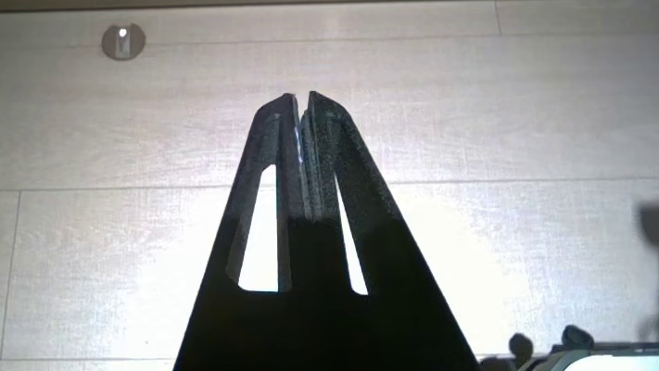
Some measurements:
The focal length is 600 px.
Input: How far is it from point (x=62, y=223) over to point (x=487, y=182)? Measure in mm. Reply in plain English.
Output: Somewhere around 513 millimetres.
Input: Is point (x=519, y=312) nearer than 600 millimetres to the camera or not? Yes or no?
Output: no
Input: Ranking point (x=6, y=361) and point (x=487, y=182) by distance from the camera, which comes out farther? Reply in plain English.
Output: Point (x=487, y=182) is more distant.
